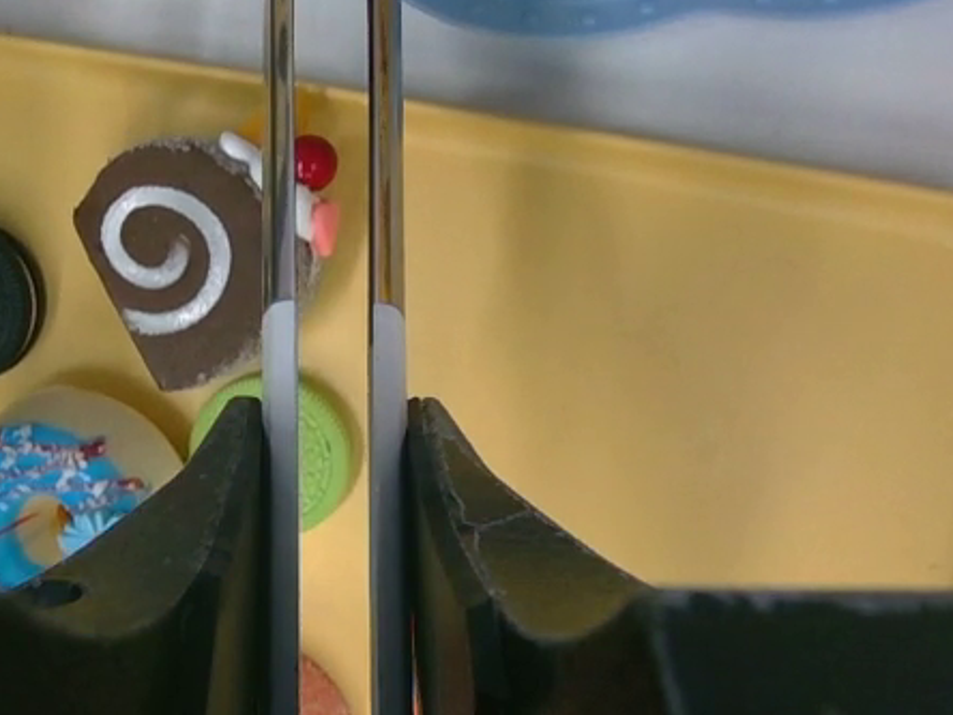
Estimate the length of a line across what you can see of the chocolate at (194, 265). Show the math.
Physical span ≈ 5.6 cm
Opposite edges: (137, 149), (243, 362)
Apparent span = √((243 - 137)² + (362 - 149)²) = 238 px
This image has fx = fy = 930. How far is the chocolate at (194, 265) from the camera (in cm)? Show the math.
Depth = focal length · physical span / apparent span = 930 · 5.6 / 238 = 21.9 cm
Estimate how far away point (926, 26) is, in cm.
20.8
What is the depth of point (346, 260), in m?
0.243
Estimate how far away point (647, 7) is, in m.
0.207
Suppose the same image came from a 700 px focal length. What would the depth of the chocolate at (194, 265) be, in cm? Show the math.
Depth = focal length · physical span / apparent span = 700 · 5.6 / 238 = 16.5 cm
